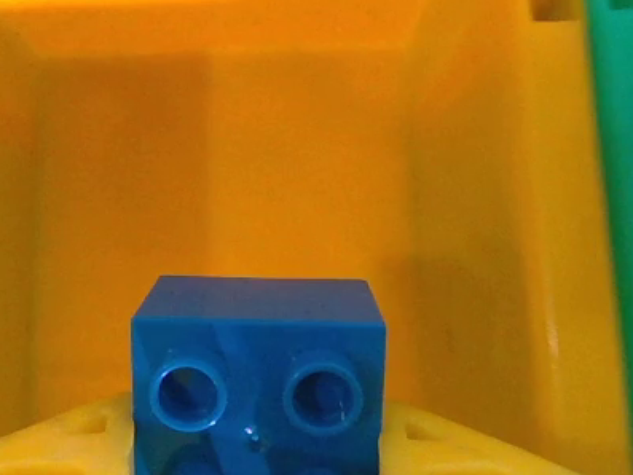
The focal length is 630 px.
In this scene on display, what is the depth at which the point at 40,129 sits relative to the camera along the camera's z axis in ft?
0.524

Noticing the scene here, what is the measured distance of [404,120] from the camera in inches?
6.41

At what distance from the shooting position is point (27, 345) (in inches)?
6.06

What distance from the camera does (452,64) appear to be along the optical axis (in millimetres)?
123

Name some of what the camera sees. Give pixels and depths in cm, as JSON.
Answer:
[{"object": "blue four-stud lego", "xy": [255, 418], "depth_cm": 7.6}]

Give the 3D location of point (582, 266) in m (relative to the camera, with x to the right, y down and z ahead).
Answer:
(0.034, 0.004, 0.086)

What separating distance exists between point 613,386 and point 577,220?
0.021 meters

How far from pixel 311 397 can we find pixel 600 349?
1.48 inches

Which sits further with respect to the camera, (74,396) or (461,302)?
(74,396)

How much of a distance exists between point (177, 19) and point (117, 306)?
0.241 feet

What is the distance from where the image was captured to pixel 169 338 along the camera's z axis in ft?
0.243

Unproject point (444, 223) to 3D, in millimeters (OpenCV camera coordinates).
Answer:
(27, -3, 138)

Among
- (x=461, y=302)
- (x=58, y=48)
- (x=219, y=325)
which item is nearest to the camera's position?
(x=219, y=325)

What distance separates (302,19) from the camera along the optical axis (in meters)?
0.147

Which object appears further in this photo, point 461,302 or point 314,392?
point 461,302

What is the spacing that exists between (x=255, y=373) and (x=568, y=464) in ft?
0.138

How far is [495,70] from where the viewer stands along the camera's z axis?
0.100 meters

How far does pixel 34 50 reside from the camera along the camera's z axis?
0.154 meters
